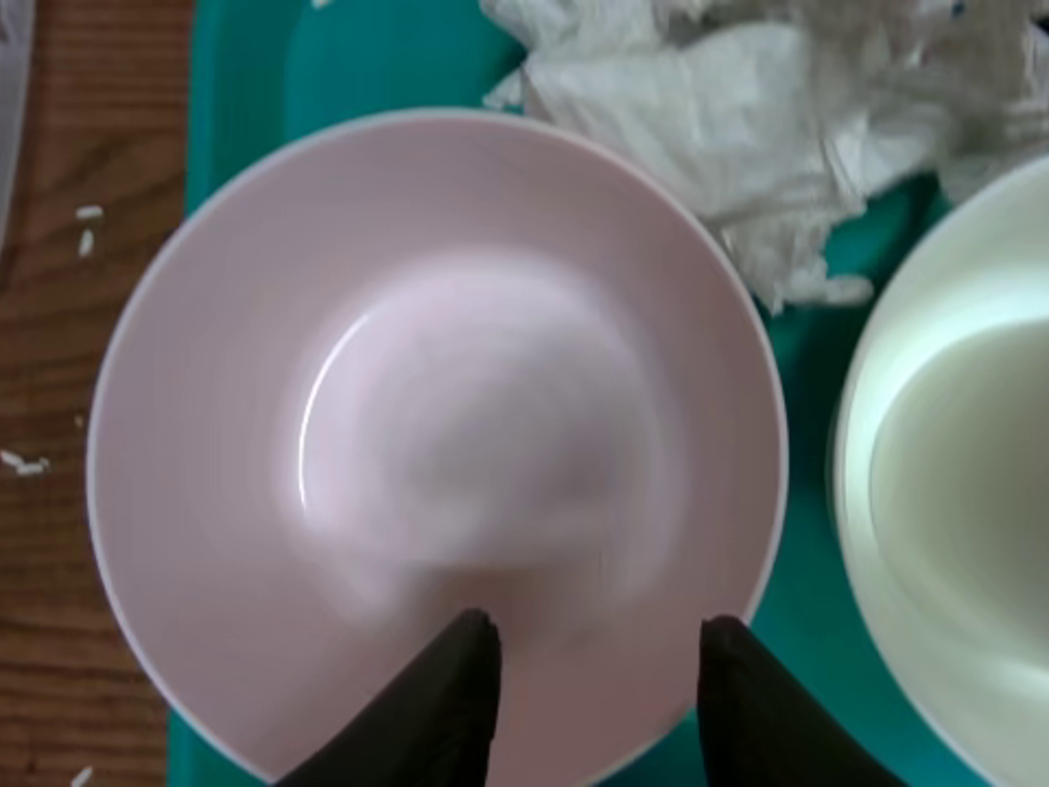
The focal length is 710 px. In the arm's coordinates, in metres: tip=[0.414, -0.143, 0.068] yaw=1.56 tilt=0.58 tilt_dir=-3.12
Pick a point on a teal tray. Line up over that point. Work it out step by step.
Teal tray: pixel (300, 66)
Spot straight below the gripper: (601, 582)
Error right in the image ~ -0.075 m
Error up in the image ~ 0.124 m
Image right, in the arm's axes = (cos(yaw), sin(yaw)) = (cos(1.56), sin(1.56)) = (0.011, 1.000)
Image up, in the arm's axes = (-sin(yaw), cos(yaw)) = (-1.000, 0.011)
Move = error right * image right + error up * image up = -0.075 * (0.011, 1.000) + 0.124 * (-1.000, 0.011) = (-0.125, -0.074) m
New position = tip + move = (0.414, -0.143) + (-0.125, -0.074) = (0.289, -0.217) m
Length of the move = sqrt((-0.125)**2 + (-0.074)**2) = 0.145 m
Lined up to begin with (within 0.02 m)? 0.145 >= 0.02, so no
